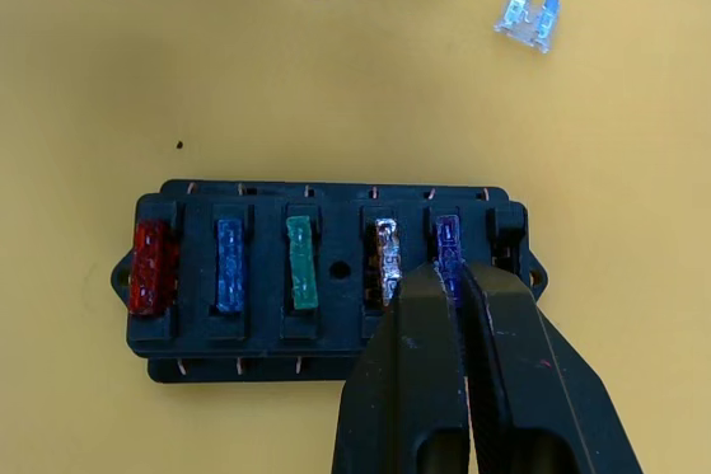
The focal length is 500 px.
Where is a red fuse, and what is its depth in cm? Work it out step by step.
Pixel: (151, 268)
Edges: (151, 315), (156, 220)
Size in the image = sqrt((156 - 151)**2 + (315 - 220)**2) = 95 px
Actual size ~ 1.9 cm
Distance = focal length * actual size / size in the image = 500 * 1.9 / 95 = 10.0 cm
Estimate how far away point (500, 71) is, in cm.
15.3
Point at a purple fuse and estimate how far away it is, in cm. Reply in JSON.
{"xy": [447, 240], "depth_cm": 11.5}
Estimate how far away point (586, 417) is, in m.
0.061
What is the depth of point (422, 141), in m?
0.146
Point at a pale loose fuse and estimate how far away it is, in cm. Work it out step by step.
Pixel: (531, 17)
Edges: (507, 5), (555, 28)
Size in the image = sqrt((555 - 507)**2 + (28 - 5)**2) = 53 px
Actual size ~ 1.7 cm
Distance = focal length * actual size / size in the image = 500 * 1.7 / 53 = 16.0 cm
